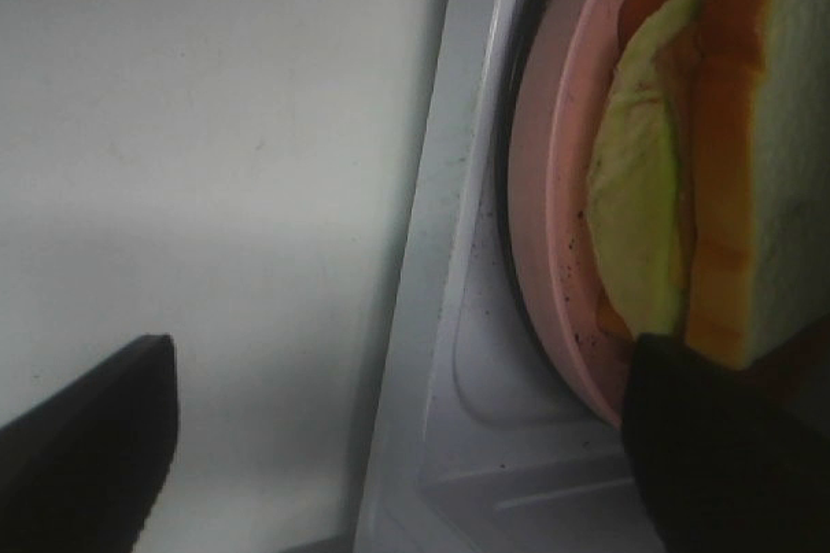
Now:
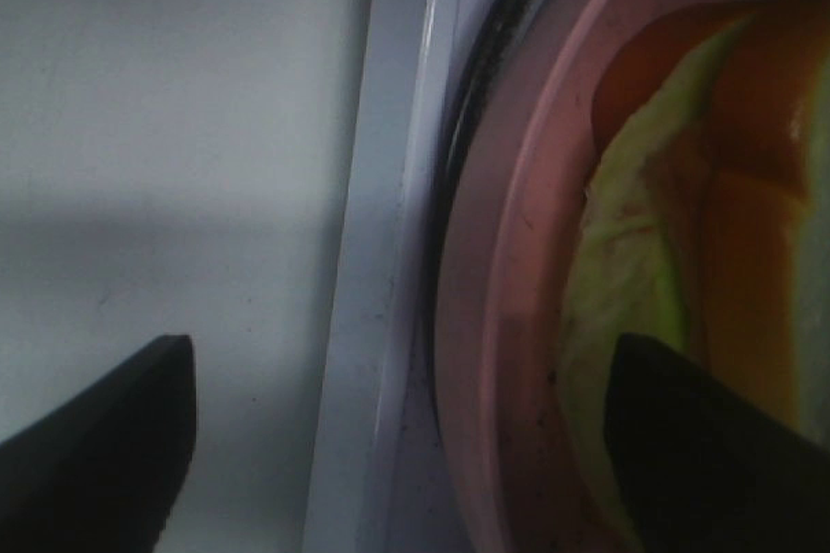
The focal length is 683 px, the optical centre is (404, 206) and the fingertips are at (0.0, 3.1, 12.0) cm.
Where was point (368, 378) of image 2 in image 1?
[450, 204]
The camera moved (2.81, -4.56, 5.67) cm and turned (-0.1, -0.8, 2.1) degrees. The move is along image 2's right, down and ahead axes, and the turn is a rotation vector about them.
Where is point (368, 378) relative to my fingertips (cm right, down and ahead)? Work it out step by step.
Same point in image 1: (450, 204)
Lens distortion: small
Corrected for the turn = (450, 204) rotated by (0.1, 0.8, -2.1) degrees = (459, 201)
Shift in y = 201 - 378 = -177 px
Pixels from centre = 201 - 206 = -5 px
Depth = (focal length * move down - pixels from centre * move ahead) / shift = (683 * (-4.56) - (-5) * 5.67) / (-177) = (-3114.48 - (-28.35)) / (-177) = -3086.13 / (-177) = 17.4 cm
Right of the camera = (x - centre x) * depth / focal length = (368 - 404) * 17.4 / 683 = -0.9 cm
Down from the camera = (y - centre y) * depth / focal length = (378 - 206) * 17.4 / 683 = 4.4 cm
Offset = (right, down, depth) - fingertips = (-0.9, 4.4, 17.4) - (0.0, 3.1, 12.0) = (-0.9, 1.3, 5.4) cm
Between the fingers? no
